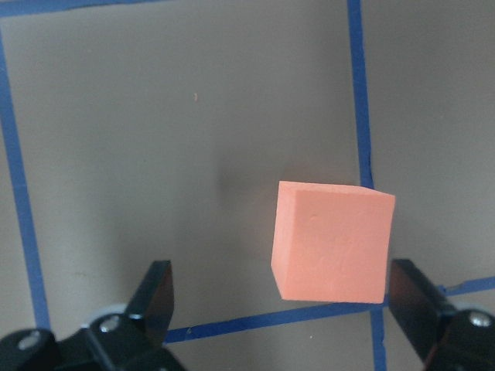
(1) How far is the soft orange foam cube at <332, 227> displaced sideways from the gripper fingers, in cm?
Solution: My estimate is 3.2 cm right.
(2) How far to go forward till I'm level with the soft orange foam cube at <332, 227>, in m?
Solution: Around 0.047 m to go.
